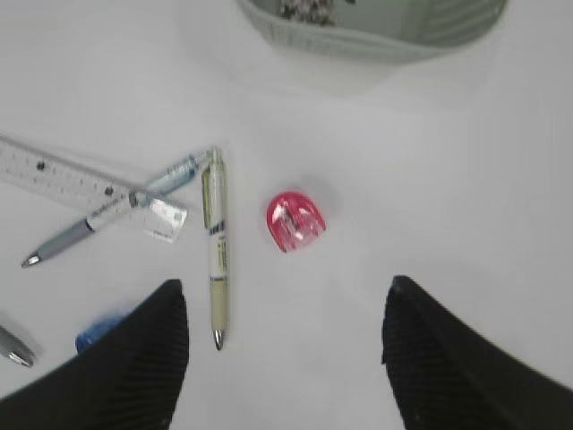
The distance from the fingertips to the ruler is 233 mm.
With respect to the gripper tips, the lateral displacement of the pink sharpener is 11 mm to the right.
